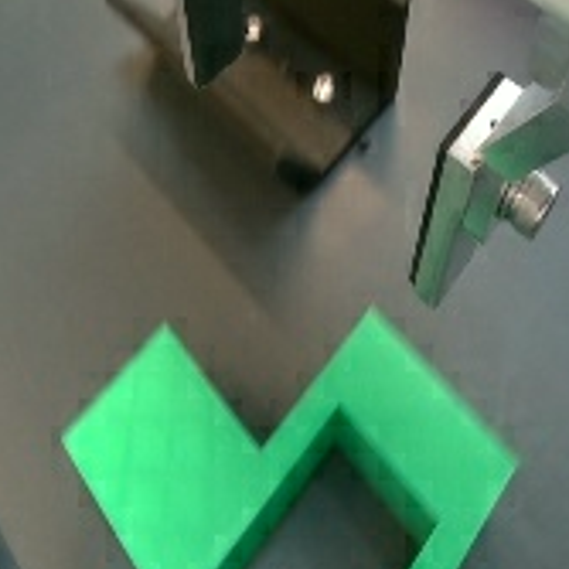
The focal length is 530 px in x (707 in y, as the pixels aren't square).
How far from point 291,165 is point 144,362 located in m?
0.085

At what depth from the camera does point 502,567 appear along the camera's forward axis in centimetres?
18.4

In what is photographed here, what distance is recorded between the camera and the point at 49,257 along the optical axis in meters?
0.241

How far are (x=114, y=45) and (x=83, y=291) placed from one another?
119mm

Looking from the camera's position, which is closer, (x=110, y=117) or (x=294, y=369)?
(x=294, y=369)

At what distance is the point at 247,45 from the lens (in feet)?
0.918

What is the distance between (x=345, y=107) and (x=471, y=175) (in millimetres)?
159

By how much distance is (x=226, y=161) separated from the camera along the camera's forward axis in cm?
25.8

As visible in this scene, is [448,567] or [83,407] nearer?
[448,567]

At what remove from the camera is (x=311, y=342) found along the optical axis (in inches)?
8.65

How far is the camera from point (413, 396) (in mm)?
178

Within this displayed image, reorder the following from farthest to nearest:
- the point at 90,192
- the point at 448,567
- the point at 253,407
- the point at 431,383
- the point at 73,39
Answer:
the point at 73,39 > the point at 90,192 > the point at 253,407 > the point at 431,383 > the point at 448,567

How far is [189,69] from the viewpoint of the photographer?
17.2 centimetres

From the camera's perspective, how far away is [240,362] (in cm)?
21.7

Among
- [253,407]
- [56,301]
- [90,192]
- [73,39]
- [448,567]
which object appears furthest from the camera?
[73,39]

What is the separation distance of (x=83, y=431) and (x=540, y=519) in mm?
160

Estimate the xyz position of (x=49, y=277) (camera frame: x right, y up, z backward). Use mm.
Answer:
(-105, 2, -236)

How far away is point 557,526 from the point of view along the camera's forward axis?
18.9 cm

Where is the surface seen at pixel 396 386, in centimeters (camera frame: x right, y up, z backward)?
(3.8, -2.6, -17.9)

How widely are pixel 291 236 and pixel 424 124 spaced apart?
3.27 inches

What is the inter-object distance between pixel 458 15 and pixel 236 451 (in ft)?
0.740

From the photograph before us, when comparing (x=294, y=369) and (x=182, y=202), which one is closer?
(x=294, y=369)

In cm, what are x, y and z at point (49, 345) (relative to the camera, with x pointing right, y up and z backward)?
(-9.9, -1.9, -22.3)
